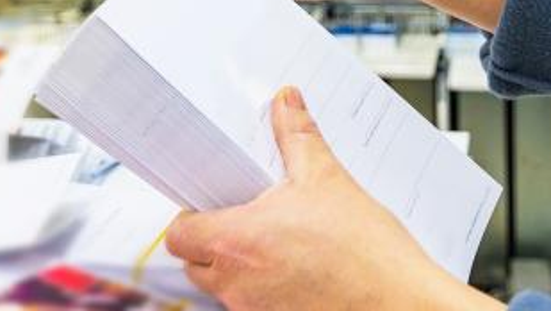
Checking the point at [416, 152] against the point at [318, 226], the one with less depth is the point at [318, 226].
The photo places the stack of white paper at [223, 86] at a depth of 0.682 metres.
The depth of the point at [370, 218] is 0.680 metres.
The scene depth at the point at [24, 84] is 0.654 metres.
